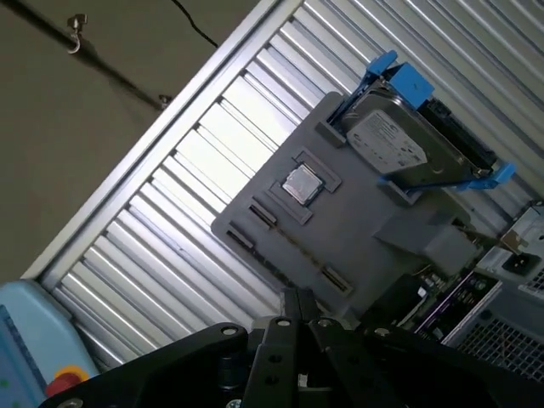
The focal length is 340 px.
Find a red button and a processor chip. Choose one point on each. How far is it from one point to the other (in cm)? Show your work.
Red button: pixel (66, 378), depth ≈ 33.7 cm
Processor chip: pixel (303, 184), depth ≈ 35.8 cm
Offset in the image plane ≈ 31.2 cm
Depth offset = 35.8 - 33.7 = 2.1 cm
Straight-line distance = √(offset in the image plane² + depth offset²) = √(31.2² + 2.1²) = 31.3 cm
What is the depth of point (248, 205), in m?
0.35
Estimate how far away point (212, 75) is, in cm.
37.0
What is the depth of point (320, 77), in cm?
37.2
